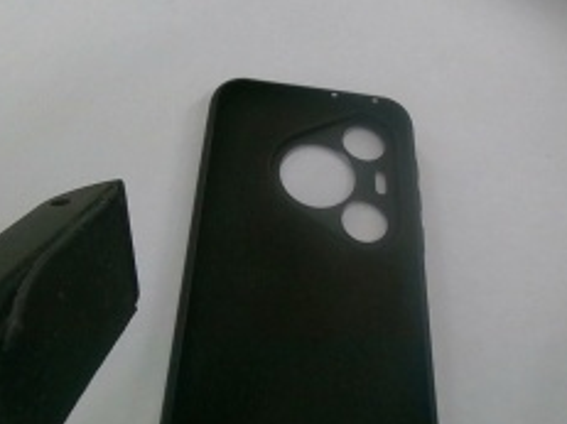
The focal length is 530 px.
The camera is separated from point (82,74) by 8 in.
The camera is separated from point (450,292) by 7 in.
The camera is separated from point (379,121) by 9 in.
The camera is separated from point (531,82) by 10 in.
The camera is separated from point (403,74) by 9 in.
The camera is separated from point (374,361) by 7 in.
